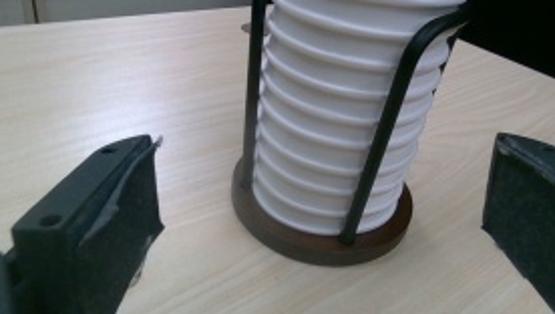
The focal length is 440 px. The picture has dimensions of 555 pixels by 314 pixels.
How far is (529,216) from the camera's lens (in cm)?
8.4

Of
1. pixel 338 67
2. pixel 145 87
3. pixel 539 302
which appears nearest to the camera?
pixel 338 67

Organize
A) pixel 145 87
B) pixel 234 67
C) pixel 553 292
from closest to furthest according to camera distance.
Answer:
pixel 553 292 → pixel 145 87 → pixel 234 67

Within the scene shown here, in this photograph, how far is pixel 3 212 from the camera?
22.8 cm

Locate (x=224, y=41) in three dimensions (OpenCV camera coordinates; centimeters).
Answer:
(-5.7, -12.5, 46.3)

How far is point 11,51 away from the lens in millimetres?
381

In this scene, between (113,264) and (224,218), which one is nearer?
(113,264)

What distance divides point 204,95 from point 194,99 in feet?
0.04

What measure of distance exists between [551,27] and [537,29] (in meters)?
0.03

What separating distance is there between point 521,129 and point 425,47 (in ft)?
0.88

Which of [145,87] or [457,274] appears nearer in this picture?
[457,274]

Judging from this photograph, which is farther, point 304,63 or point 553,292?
point 304,63

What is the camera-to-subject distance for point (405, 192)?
266mm

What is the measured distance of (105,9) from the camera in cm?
155.3

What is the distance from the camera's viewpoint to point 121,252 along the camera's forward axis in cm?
8.3

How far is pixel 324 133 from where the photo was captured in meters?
0.20

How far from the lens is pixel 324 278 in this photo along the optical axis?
0.22 metres

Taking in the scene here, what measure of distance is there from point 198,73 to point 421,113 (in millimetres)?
241

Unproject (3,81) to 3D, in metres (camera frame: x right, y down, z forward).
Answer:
(-0.214, -0.059, 0.336)

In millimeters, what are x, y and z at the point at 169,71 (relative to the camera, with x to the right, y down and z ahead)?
(-97, -77, 389)

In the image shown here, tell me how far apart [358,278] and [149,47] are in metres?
0.31

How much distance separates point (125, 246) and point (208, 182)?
0.606 ft

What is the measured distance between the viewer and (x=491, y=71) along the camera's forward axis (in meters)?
0.49
